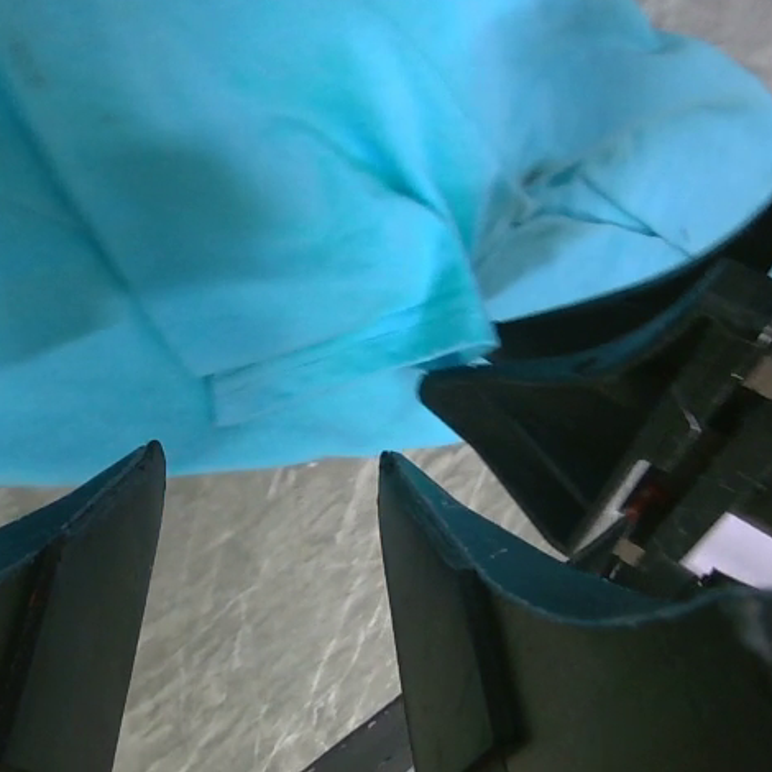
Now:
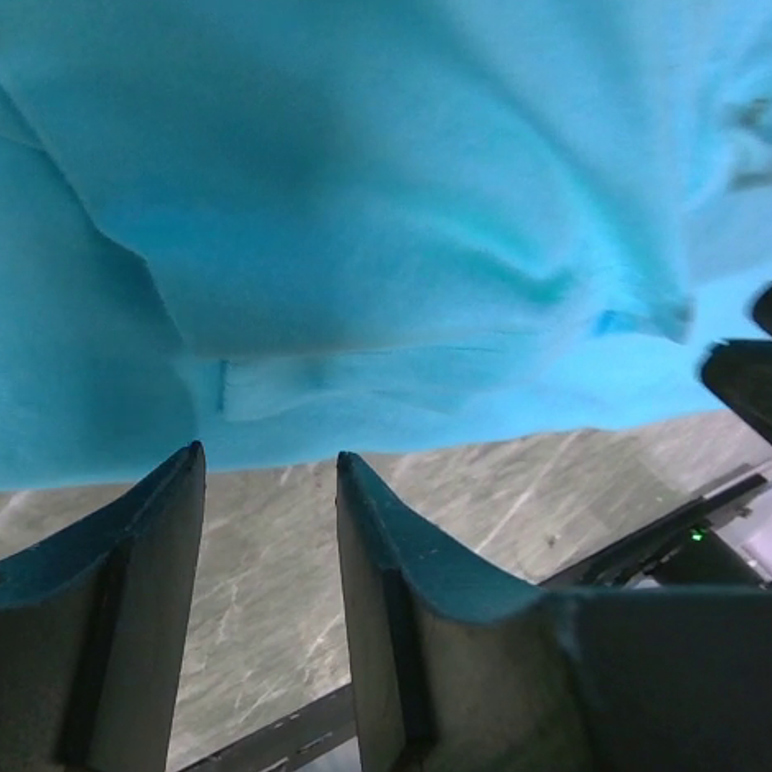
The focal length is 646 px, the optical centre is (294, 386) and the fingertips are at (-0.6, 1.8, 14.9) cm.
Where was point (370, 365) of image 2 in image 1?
[320, 368]
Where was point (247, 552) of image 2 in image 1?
[250, 566]
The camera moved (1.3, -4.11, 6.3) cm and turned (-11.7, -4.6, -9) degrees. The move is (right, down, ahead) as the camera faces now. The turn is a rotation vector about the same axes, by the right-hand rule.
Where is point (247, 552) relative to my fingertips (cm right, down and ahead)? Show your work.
In image 1: (250, 566)
Lens distortion: small
Corrected for the turn = (250, 566) rotated by (11.7, 4.6, 9) degrees = (286, 425)
Shift in y = 425 - 552 = -127 px
Pixels from centre = 425 - 386 = 39 px
Depth = (focal length * move down - pixels from centre * move ahead) / shift = (646 * (-4.11) - 39 * 6.3) / (-127) = (-2655.06 - 245.7) / (-127) = -2900.76 / (-127) = 22.8 cm
Right of the camera = (x - centre x) * depth / focal length = (247 - 294) * 22.8 / 646 = -1.7 cm
Down from the camera = (y - centre y) * depth / focal length = (552 - 386) * 22.8 / 646 = 5.9 cm
Offset = (right, down, depth) - fingertips = (-1.7, 5.9, 22.8) - (-0.6, 1.8, 14.9) = (-1.1, 4.1, 7.9) cm
Between the fingers? no
